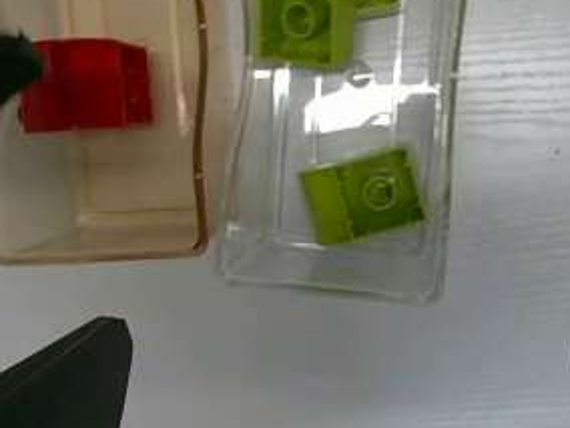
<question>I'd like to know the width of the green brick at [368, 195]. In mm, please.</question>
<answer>about 29 millimeters</answer>
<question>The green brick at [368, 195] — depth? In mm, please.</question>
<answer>about 314 millimeters</answer>
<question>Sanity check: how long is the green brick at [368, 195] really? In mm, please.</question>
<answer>about 45 millimeters</answer>
